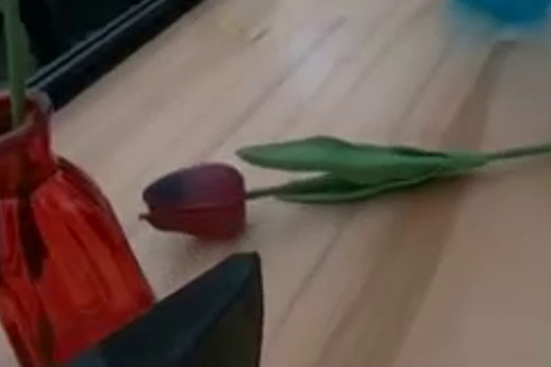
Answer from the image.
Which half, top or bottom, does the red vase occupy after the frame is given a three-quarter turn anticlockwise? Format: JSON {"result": "top"}
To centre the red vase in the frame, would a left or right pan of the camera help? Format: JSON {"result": "left"}
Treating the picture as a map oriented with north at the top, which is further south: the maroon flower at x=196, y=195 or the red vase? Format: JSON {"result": "the red vase"}
